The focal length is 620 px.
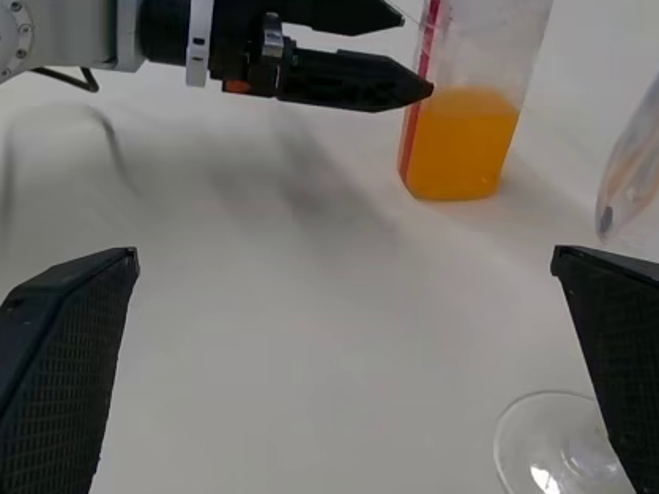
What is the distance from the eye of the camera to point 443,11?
28.8 cm

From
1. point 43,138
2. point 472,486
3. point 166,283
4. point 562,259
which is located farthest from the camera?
point 43,138

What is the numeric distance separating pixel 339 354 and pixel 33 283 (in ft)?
0.660

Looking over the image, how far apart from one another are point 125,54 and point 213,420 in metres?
0.185

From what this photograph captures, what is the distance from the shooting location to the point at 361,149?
1.301ft

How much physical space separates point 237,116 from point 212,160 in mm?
57

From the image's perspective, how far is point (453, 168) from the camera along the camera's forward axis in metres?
0.348

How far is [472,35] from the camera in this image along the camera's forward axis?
0.295m

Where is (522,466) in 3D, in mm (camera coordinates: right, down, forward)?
(71, 81, 239)

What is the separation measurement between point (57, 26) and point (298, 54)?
4.59 inches

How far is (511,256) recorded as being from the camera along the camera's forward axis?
330 mm

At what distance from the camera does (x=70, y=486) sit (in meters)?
0.072

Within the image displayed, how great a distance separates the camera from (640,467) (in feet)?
0.278

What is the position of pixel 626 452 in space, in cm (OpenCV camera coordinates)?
(4.0, 2.8, 8.8)

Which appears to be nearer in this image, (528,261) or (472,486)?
(472,486)

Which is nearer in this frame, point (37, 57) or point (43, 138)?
point (37, 57)

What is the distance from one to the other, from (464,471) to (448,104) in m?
0.178

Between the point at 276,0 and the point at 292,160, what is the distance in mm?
109

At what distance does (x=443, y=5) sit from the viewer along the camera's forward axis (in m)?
0.286

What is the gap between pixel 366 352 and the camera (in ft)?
0.895

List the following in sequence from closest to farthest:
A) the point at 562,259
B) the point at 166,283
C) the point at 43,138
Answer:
the point at 562,259 < the point at 166,283 < the point at 43,138

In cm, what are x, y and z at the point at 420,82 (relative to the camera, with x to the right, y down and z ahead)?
(4.6, -8.4, 31.4)

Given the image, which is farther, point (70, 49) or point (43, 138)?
point (43, 138)
